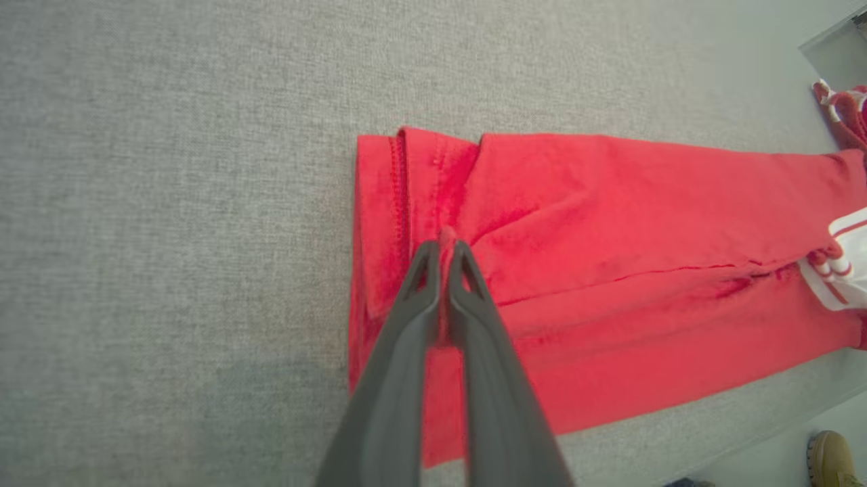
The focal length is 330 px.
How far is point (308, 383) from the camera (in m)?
0.12
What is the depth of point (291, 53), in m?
0.14
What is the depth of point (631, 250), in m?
0.16
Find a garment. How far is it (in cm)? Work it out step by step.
Pixel: (639, 239)
Opposite edges: (603, 422), (614, 138)
Size in the image = sqrt((614 - 603)**2 + (422 - 138)**2) = 284 px
Actual size ~ 14.5 cm
Distance = focal length * actual size / size in the image = 330 * 14.5 / 284 = 16.8 cm
